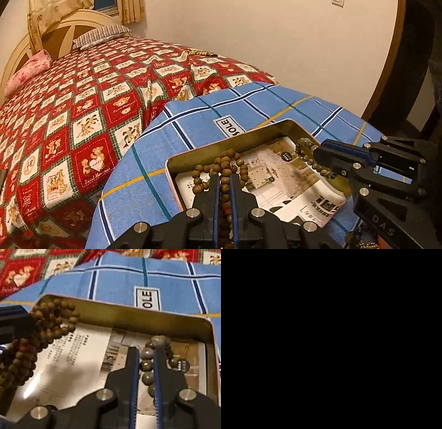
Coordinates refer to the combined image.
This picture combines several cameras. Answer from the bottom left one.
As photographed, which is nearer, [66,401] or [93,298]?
[66,401]

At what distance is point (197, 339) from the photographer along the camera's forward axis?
0.23 metres

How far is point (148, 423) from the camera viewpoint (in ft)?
0.61

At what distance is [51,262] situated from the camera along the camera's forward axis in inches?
14.88

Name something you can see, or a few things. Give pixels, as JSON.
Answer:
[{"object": "darker grey-brown bead bracelet", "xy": [163, 343]}]

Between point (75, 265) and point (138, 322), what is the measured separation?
7.58 inches

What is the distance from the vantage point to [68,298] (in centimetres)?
23.3

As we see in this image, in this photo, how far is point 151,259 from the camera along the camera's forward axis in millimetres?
333

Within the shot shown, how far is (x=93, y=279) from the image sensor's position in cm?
30.1

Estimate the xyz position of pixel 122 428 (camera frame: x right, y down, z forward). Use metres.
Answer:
(0.003, 0.032, 0.071)

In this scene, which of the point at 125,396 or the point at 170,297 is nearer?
the point at 125,396

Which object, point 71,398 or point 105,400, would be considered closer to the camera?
point 105,400

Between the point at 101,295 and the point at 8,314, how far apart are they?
16.1 cm

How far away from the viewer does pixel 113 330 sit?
25.8 cm

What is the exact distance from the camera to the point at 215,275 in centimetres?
30.1

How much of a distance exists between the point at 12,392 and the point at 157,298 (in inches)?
8.64

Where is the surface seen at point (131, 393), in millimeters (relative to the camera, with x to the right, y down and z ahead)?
(8, 23, 87)

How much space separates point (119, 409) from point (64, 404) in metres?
0.14
